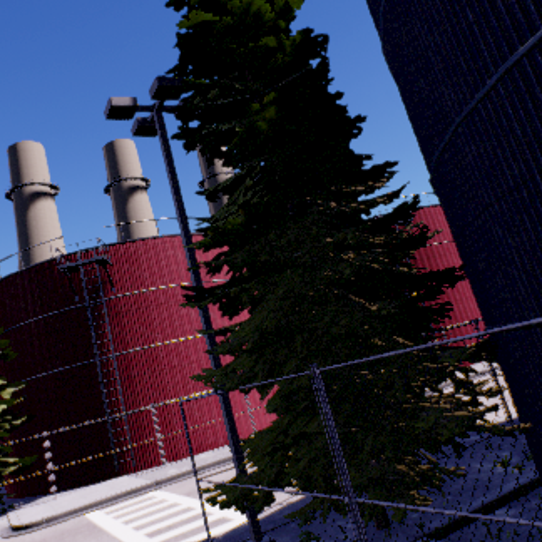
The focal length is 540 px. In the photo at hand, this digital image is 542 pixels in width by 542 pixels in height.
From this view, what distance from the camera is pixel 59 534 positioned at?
17.9 m

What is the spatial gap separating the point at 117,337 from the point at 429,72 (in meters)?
24.2

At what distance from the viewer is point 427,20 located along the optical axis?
816 centimetres

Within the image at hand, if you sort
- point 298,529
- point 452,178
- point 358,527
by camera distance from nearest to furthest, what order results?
point 358,527 → point 452,178 → point 298,529

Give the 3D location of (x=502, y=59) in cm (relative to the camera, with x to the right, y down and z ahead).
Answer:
(290, -269, 671)

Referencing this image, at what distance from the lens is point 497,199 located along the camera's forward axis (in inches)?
302

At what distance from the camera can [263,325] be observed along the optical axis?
1024 cm

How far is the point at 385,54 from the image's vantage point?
1143 centimetres

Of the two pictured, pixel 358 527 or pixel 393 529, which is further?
pixel 393 529

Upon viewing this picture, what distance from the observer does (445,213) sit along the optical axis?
10.6 m

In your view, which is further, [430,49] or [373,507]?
[373,507]

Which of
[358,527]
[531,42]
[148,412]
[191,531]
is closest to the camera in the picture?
[531,42]

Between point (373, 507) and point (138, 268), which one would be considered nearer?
point (373, 507)

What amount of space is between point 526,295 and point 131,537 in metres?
12.5

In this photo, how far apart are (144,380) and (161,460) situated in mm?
4145

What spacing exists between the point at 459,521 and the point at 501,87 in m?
6.94

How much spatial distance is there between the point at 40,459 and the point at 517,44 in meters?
30.0

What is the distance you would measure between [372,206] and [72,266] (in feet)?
69.0

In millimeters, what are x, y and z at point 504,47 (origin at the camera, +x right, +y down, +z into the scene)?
(2888, -2809, 6638)

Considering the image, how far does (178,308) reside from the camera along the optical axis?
100ft

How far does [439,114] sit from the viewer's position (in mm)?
8786

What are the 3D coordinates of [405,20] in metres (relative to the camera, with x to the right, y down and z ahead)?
(2.28, -4.30, 8.98)

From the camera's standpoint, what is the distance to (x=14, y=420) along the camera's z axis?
26.8m
